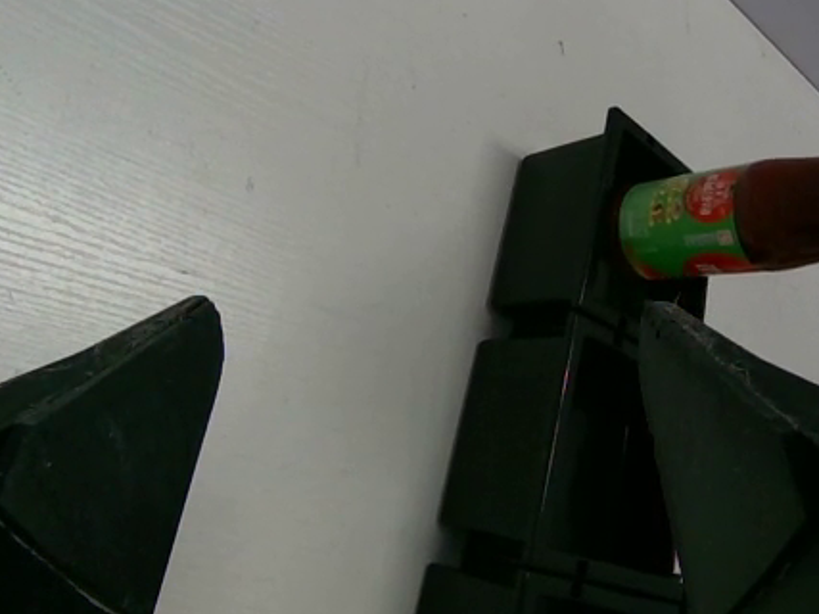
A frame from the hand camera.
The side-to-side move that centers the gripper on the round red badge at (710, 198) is 13 cm right.
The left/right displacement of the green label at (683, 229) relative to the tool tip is 12 cm right.
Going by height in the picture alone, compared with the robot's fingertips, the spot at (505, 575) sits lower.
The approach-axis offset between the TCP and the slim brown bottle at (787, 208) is 13 cm.
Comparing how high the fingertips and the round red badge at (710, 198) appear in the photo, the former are lower.
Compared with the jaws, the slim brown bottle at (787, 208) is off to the right.
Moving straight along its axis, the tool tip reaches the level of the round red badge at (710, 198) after 15 cm.
